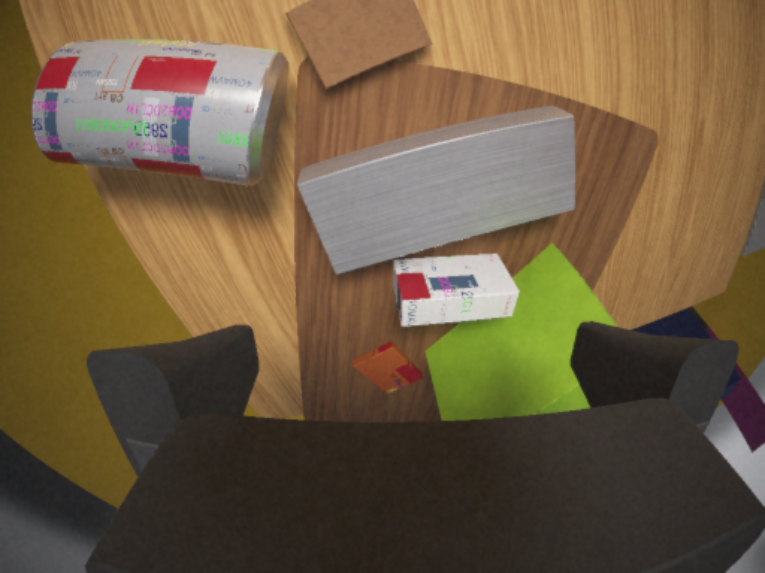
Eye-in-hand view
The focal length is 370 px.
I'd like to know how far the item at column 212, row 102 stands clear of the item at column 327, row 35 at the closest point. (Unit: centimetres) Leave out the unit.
1.2
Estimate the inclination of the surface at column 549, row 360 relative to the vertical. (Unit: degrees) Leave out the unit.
0
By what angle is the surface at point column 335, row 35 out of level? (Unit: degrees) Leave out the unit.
0
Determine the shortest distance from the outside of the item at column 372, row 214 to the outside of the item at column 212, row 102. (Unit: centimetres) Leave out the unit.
1.8
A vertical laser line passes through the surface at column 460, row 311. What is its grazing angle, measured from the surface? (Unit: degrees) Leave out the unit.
90
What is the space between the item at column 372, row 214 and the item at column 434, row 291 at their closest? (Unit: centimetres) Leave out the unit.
1.8
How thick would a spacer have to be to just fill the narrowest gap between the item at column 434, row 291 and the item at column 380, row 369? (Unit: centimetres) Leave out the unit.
6.1
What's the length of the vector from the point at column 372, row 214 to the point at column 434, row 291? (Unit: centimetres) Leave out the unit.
6.2
